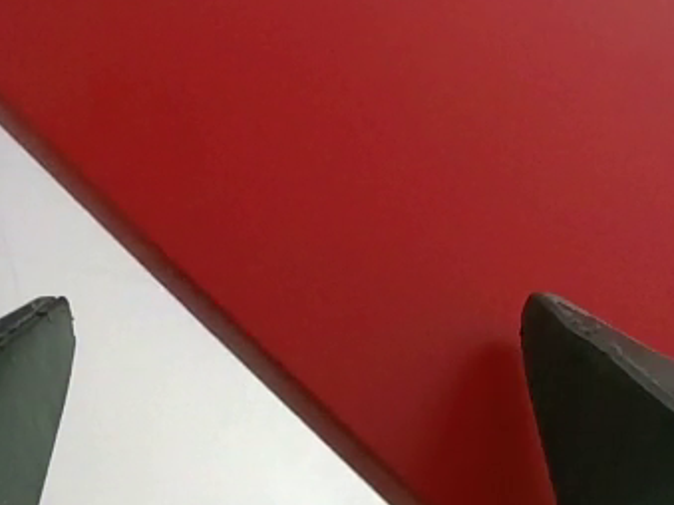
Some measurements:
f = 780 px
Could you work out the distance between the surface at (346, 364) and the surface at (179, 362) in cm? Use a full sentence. Measured point to point, the surface at (346, 364) and the surface at (179, 362) are 58.1 centimeters apart.
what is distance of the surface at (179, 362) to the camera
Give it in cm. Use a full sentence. The distance from the camera to the surface at (179, 362) is 70.4 centimeters.
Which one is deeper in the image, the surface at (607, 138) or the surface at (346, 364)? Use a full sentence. Of the surface at (346, 364) and the surface at (607, 138), the camera is farther from the surface at (607, 138).
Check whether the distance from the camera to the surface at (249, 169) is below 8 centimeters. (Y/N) N
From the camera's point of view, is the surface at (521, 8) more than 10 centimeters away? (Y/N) Y
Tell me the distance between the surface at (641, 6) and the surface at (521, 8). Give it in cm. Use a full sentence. A string stretched from the surface at (641, 6) to the surface at (521, 8) would measure 3.7 centimeters.
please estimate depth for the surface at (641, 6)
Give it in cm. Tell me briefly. The depth of the surface at (641, 6) is 22.1 centimeters.
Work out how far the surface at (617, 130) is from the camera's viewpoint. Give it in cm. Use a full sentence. Looking through the camera, the surface at (617, 130) is about 19.4 centimeters away.
